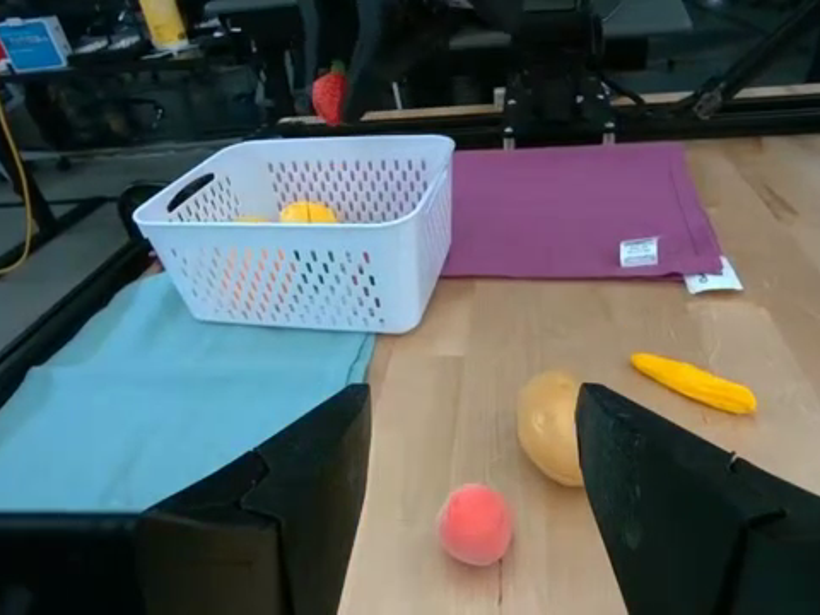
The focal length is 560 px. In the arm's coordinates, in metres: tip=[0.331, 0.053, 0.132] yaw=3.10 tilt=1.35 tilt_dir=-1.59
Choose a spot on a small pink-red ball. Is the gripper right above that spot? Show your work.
Small pink-red ball: pixel (477, 518)
Where the gripper would land: below the picture
Gap right in the picture ≈ -0.002 m
Gap up in the picture ≈ 0.058 m
Picture right, in the arm's axes = (cos(yaw), sin(yaw)) = (cos(3.10), sin(3.10)) = (-0.999, 0.042)
Picture up, in the arm's axes = (-sin(yaw), cos(yaw)) = (-0.042, -0.999)
Move = gap right × picture right + gap up × picture up = -0.002 × (-0.999, 0.042) + 0.058 × (-0.042, -0.999) = (0.000, -0.058) m
Goal = tip + move = (0.331, 0.053) + (0.000, -0.058) = (0.331, -0.005) m
Distance to move = √(0.000² + (-0.058)²) = 0.058 m
Lined up (within 0.02 m)? 0.058 ≥ 0.02, so no
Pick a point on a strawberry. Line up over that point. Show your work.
Strawberry: pixel (328, 86)
Where the gripper would land: below the picture
Gap right in the picture ≈ -0.070 m
Gap up in the picture ≈ 0.279 m
Picture right, in the arm's axes = (cos(yaw), sin(yaw)) = (cos(3.10), sin(3.10)) = (-0.999, 0.042)
Picture up, in the arm's axes = (-sin(yaw), cos(yaw)) = (-0.042, -0.999)
Move = gap right × picture right + gap up × picture up = -0.070 × (-0.999, 0.042) + 0.279 × (-0.042, -0.999) = (0.058, -0.282) m
Goal = tip + move = (0.331, 0.053) + (0.058, -0.282) = (0.389, -0.229) m
Distance to move = √(0.058² + (-0.282)²) = 0.288 m
Already lined up (within 0.02 m)? 0.288 ≥ 0.02, so no
